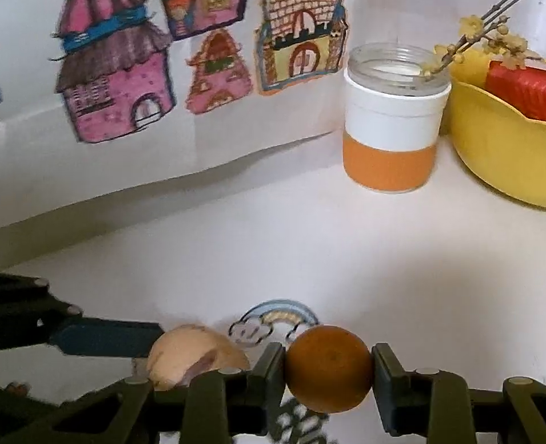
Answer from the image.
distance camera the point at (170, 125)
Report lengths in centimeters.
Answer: 28.7
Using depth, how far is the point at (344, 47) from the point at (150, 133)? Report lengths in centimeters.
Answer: 16.6
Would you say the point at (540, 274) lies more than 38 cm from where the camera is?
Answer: nope
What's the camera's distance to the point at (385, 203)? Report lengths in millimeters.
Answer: 335
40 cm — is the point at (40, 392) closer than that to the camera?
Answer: yep
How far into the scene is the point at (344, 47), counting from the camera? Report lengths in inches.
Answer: 12.7
